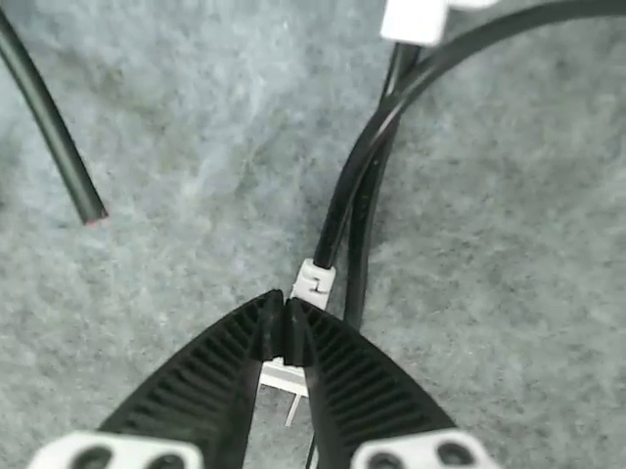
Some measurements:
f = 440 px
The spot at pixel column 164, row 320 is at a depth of 13 cm.
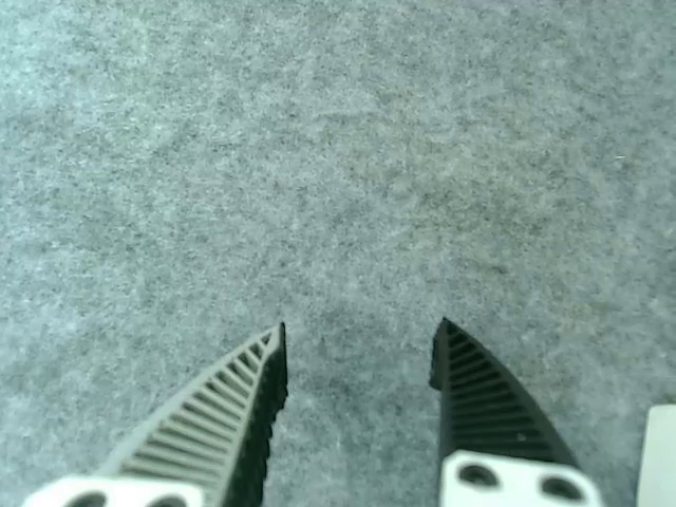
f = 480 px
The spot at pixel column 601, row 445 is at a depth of 17 cm.
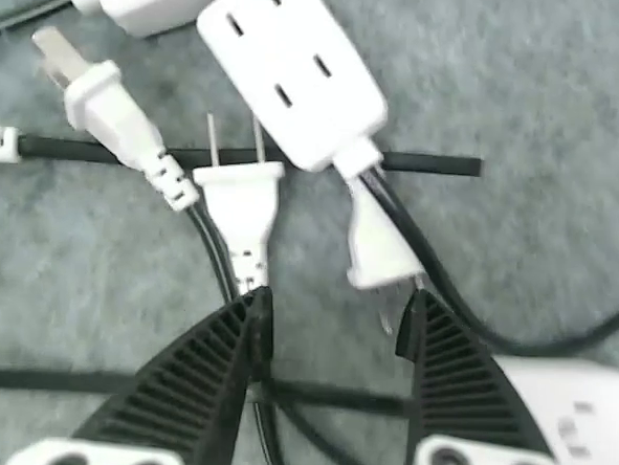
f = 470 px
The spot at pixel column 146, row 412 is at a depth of 8 cm.
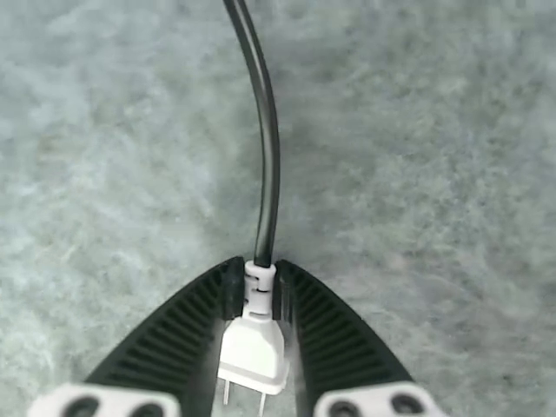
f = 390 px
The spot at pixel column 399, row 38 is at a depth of 11 cm.
